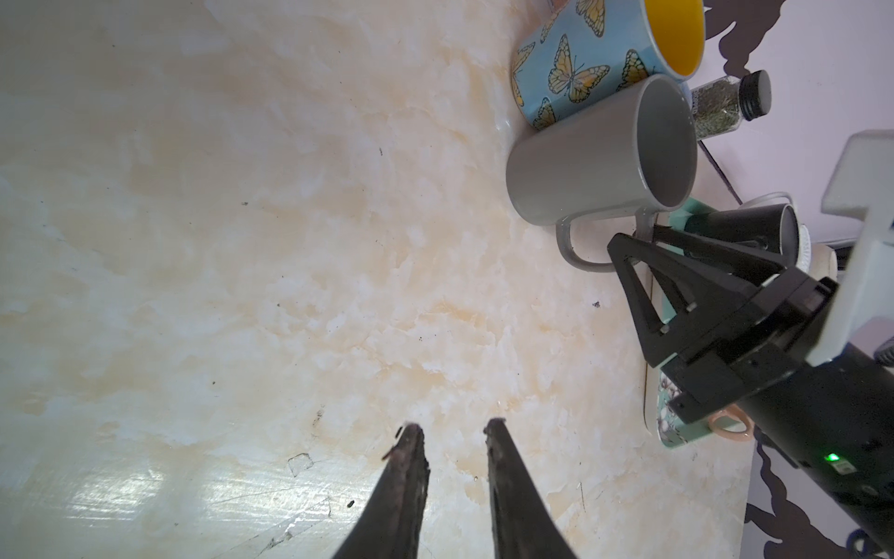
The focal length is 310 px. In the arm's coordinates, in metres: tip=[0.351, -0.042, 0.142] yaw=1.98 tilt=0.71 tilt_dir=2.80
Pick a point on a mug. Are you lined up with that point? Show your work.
Mug: at (610, 164)
Where the gripper would land if lowered straight down: (348, 355)
Offset right in the image: about 0.141 m
Offset up in the image: about 0.114 m
Image right, in the arm's axes = (cos(yaw), sin(yaw)) = (cos(1.98), sin(1.98)) = (-0.398, 0.917)
Image up, in the arm's axes = (-sin(yaw), cos(yaw)) = (-0.917, -0.398)
Move = offset right * image right + offset up * image up = 0.141 * (-0.398, 0.917) + 0.114 * (-0.917, -0.398) = (-0.161, 0.084) m
Target = tip + move = (0.351, -0.042) + (-0.161, 0.084) = (0.190, 0.042) m
Distance to move = sqrt((-0.161)^2 + 0.084^2) = 0.182 m
Lined up (within 0.02 m)? 0.182 >= 0.02, so no
